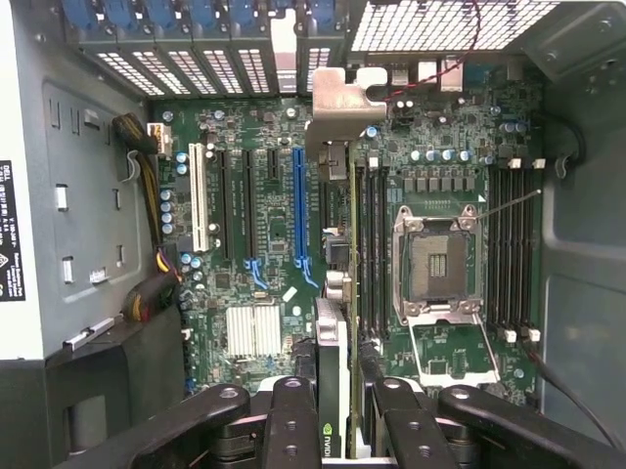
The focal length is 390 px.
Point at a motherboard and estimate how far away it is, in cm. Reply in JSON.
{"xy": [257, 220], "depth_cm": 32.0}
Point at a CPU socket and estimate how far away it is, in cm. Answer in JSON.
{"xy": [437, 249], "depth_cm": 32.5}
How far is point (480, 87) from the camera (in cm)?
31.7
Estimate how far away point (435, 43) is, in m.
0.267
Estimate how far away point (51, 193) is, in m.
0.190
